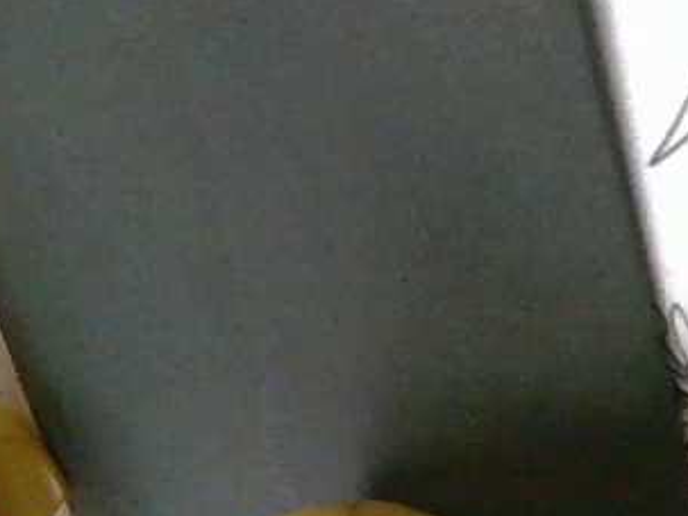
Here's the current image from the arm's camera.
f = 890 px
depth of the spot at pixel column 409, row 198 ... 2.6 in
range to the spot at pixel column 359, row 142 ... 2.7 in
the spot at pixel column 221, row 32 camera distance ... 3.2 in
